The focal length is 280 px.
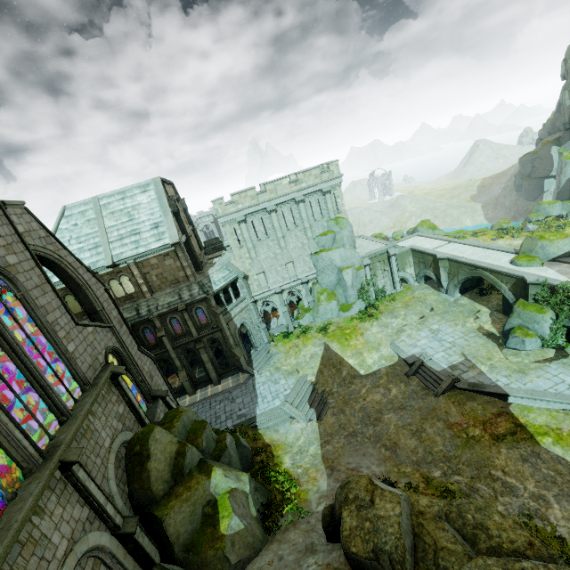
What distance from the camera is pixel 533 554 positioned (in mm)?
8234

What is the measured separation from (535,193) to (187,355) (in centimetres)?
7700

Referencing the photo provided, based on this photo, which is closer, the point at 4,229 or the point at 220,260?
the point at 4,229

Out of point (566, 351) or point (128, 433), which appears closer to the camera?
point (128, 433)

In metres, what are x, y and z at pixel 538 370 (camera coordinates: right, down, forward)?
(17.80, 6.04, 20.02)

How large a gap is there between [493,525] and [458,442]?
10673mm

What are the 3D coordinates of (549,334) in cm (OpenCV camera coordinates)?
(1941, 363, 2095)

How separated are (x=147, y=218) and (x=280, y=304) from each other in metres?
16.2

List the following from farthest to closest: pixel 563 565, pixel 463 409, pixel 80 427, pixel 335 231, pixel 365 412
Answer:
pixel 335 231 > pixel 365 412 > pixel 463 409 > pixel 80 427 > pixel 563 565

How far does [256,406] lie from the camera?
25016 mm

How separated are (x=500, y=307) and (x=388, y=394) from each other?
48.1 ft

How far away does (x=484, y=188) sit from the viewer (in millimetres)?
76500

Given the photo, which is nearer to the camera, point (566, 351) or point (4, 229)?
point (4, 229)

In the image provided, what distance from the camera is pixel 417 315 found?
29.9 m

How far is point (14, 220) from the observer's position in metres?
13.3

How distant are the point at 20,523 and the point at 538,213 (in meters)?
60.5

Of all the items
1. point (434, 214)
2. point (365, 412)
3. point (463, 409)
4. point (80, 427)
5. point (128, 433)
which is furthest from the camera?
point (434, 214)

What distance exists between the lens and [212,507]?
13383 millimetres

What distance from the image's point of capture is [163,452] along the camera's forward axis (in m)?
14.8

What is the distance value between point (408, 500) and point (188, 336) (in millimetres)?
22457

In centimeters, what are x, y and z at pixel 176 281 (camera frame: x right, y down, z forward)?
(-1030, -30, 2714)

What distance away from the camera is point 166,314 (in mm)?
26688

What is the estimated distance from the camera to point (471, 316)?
90.2 feet
